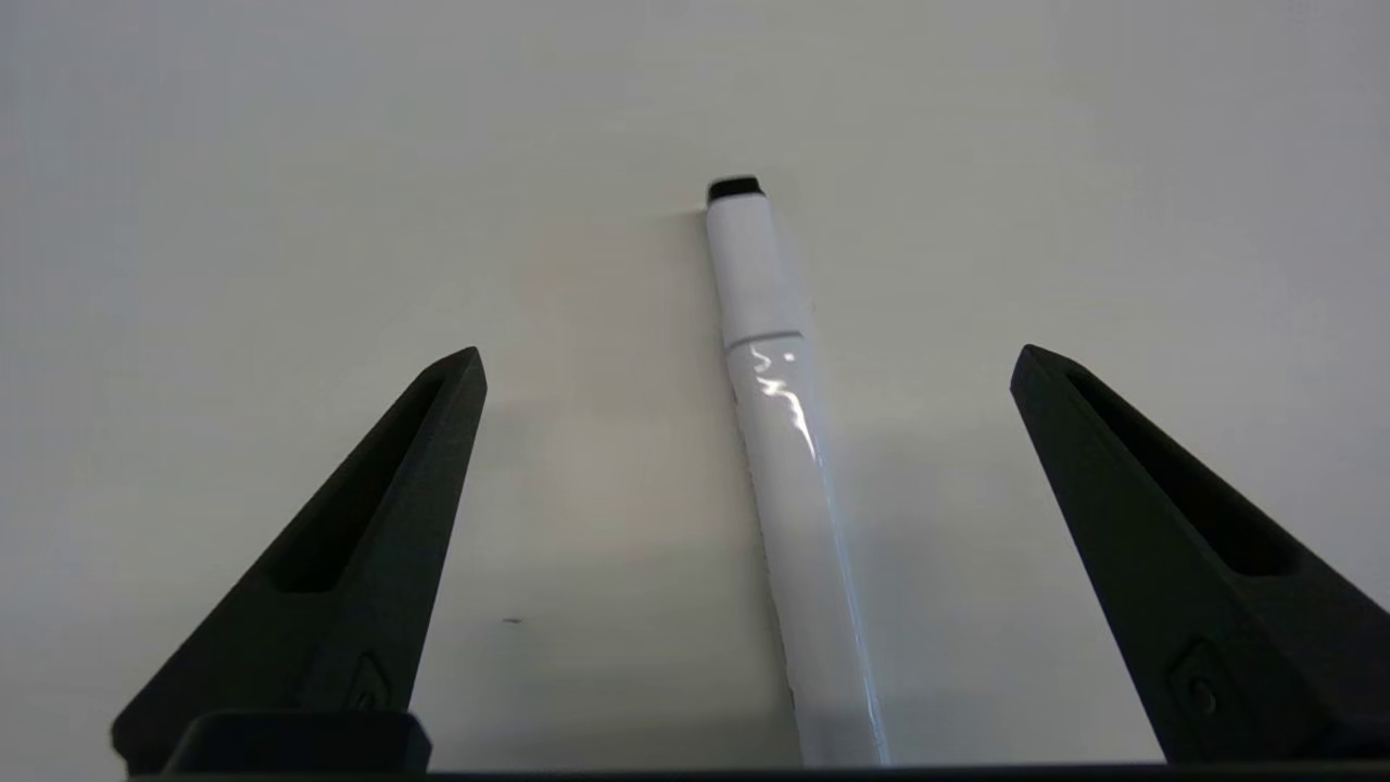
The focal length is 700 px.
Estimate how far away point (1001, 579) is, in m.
0.15
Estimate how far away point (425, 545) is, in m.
0.09
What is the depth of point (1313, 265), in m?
0.18
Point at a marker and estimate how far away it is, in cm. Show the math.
Pixel: (769, 360)
Edges: (752, 481), (827, 468)
Span in the image = sqrt((827 - 752)^2 + (481 - 468)^2) = 76 px
Physical span: about 1.6 cm
Depth = focal length * physical span / span in the image = 700 * 1.6 / 76 = 14.7 cm
